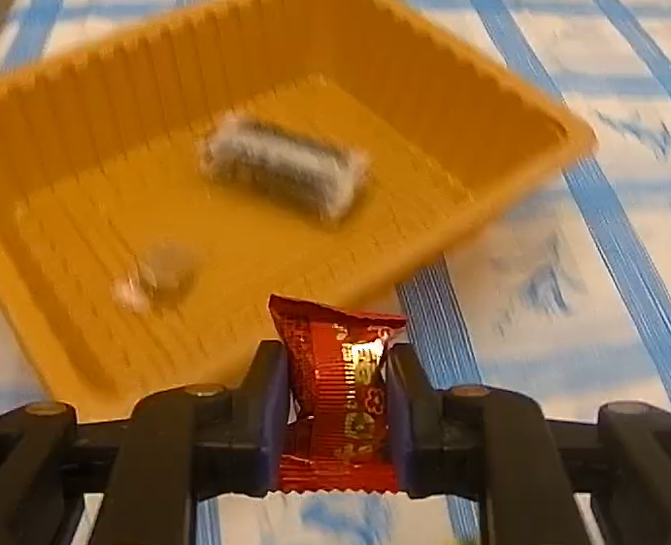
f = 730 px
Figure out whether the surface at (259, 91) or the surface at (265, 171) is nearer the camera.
the surface at (265, 171)
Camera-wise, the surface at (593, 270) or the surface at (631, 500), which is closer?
the surface at (631, 500)
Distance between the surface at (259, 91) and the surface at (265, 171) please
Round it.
9cm
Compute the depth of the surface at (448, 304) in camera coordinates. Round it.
35cm
